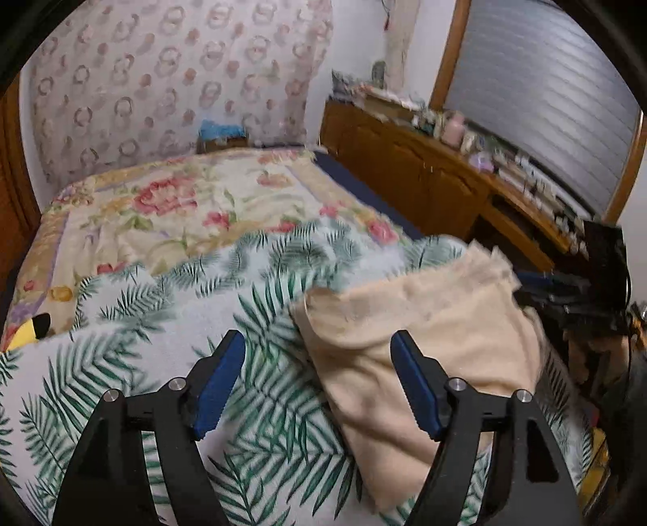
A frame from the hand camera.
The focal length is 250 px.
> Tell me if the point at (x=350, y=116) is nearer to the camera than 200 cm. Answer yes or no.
Yes.
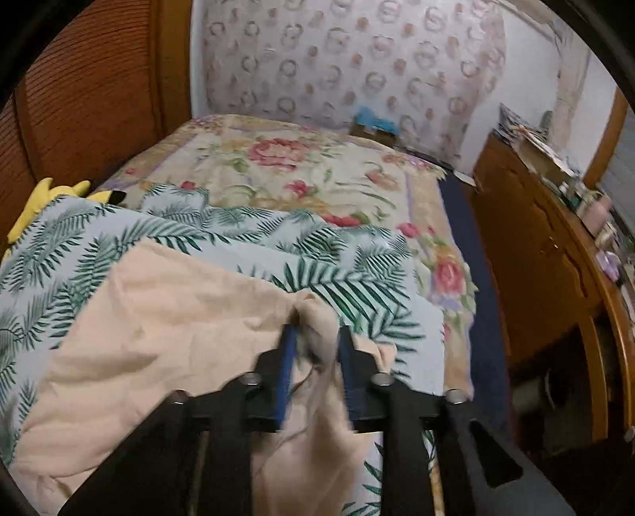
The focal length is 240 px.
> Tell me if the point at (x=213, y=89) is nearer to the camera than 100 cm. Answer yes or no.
No.
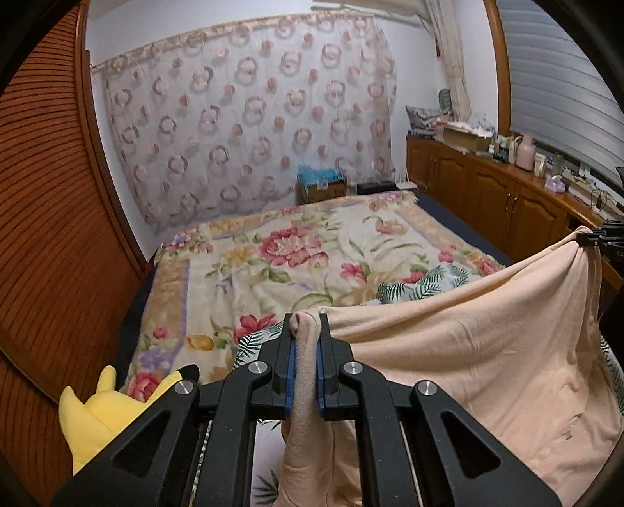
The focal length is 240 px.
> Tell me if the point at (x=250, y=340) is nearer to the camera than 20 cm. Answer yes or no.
No.
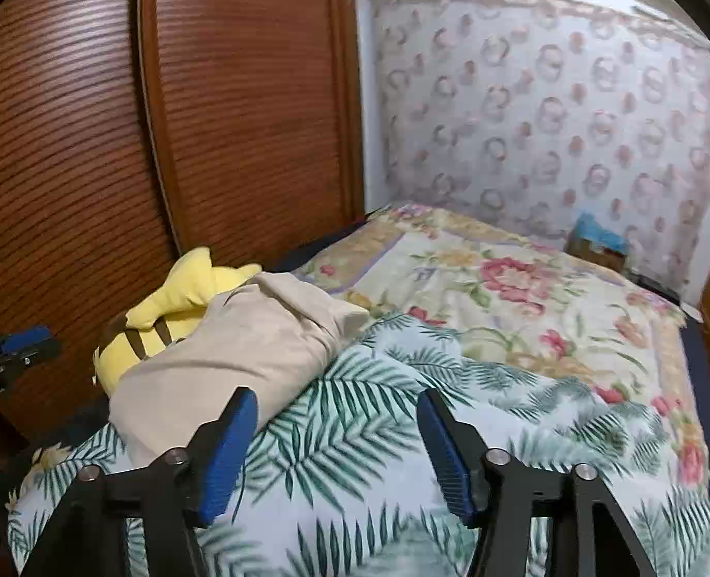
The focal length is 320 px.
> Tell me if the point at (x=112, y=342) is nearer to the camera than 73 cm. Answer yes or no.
Yes.
